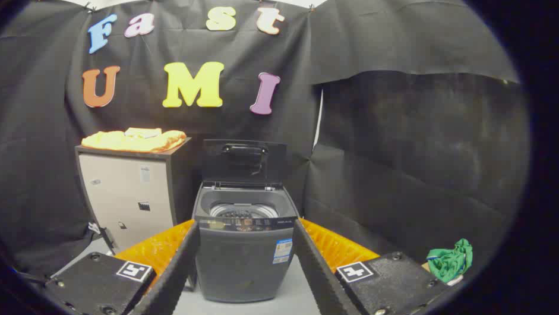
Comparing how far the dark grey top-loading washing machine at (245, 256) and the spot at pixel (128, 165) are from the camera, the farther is the dark grey top-loading washing machine at (245, 256).
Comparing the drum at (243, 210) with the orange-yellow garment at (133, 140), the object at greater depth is the drum.
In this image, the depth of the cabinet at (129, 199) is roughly 514mm.
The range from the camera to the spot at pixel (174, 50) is 846mm.
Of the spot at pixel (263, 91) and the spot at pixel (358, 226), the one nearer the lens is the spot at pixel (358, 226).
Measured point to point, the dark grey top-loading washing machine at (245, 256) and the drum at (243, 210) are 263mm apart.
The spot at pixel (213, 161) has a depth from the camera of 798mm.
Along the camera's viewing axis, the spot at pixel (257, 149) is 835mm out.
